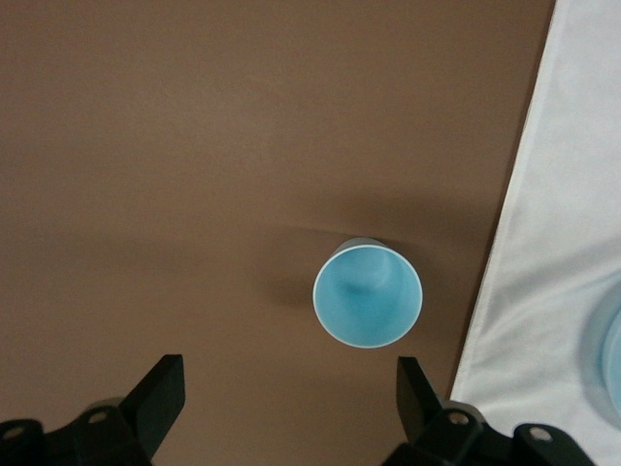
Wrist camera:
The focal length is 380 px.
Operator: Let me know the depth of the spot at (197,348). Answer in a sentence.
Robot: The scene depth at the spot at (197,348) is 368 millimetres.
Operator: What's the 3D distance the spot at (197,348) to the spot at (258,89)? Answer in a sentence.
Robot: The Euclidean distance from the spot at (197,348) to the spot at (258,89) measures 248 millimetres.
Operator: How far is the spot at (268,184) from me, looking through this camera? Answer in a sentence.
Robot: Looking through the camera, the spot at (268,184) is about 334 millimetres away.
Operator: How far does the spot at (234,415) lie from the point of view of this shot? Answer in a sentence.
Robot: The distance from the camera to the spot at (234,415) is 379 millimetres.
